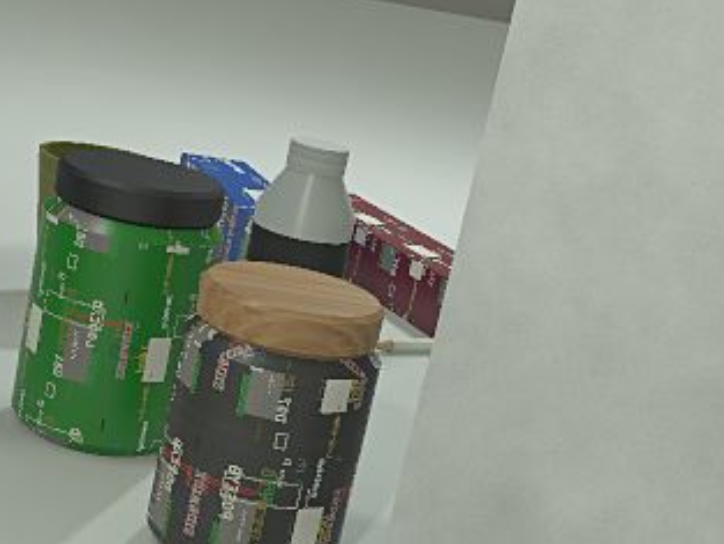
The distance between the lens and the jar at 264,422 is 48.5 centimetres.
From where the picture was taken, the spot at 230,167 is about 101.4 centimetres away.
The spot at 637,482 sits 43.8 centimetres from the camera.
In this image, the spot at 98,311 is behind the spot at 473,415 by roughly 11.1 centimetres.
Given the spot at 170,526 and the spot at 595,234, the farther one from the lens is the spot at 170,526.
